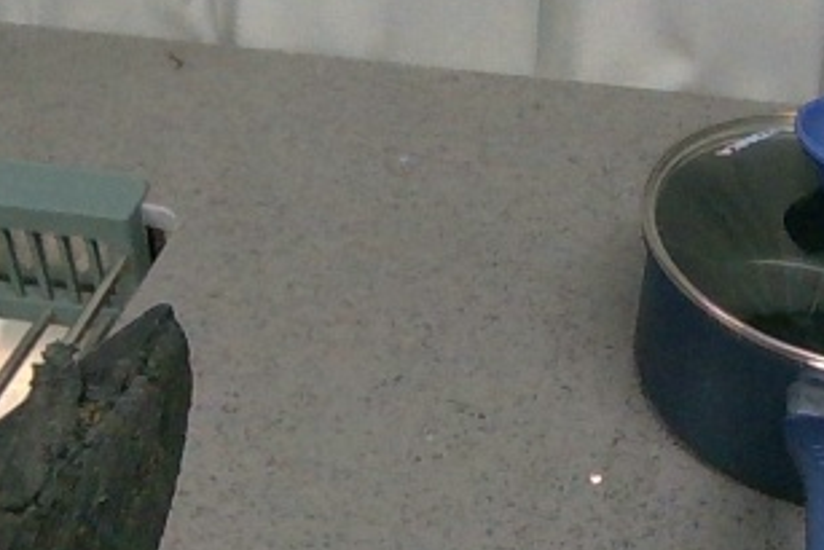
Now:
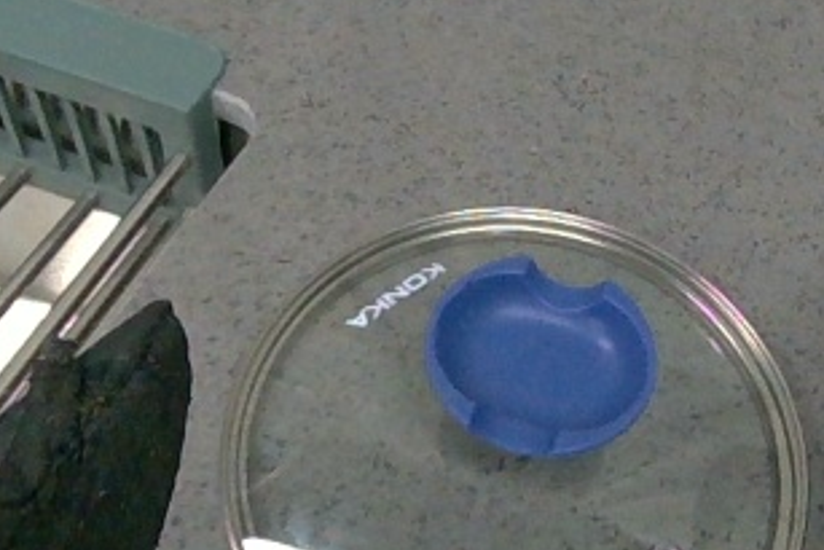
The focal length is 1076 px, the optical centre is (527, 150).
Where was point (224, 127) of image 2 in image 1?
[150, 232]
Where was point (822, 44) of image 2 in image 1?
[567, 115]
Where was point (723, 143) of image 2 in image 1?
[506, 184]
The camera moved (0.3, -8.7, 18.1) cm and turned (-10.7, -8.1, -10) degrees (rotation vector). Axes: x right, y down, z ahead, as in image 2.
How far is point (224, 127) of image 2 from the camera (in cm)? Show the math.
Same point in image 1: (150, 232)
Lens distortion: small
Without the rotation = (150, 232) rotated by (10.7, 8.1, 10) degrees = (320, -20)
Parallax in y = -20 - 127 = -147 px
Pixels from centre = -20 - 150 = -170 px
Depth = (focal length * move down - pixels from centre * move ahead) / parallax = (1076 * (-8.7) - (-170) * 18.1) / (-147) = (-9361.2 - (-3077)) / (-147) = -6284.2 / (-147) = 42.7 cm
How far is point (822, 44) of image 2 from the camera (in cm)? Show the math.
Same point in image 1: (567, 115)
Lens distortion: small
Without the rotation = (567, 115) rotated by (10.7, 8.1, 10) degrees = (747, -70)
Parallax in y = -70 - 44 = -114 px
Pixels from centre = -70 - 150 = -220 px
Depth = (focal length * move down - pixels from centre * move ahead) / parallax = (1076 * (-8.7) - (-220) * 18.1) / (-114) = (-9361.2 - (-3982)) / (-114) = -5379.2 / (-114) = 47.2 cm
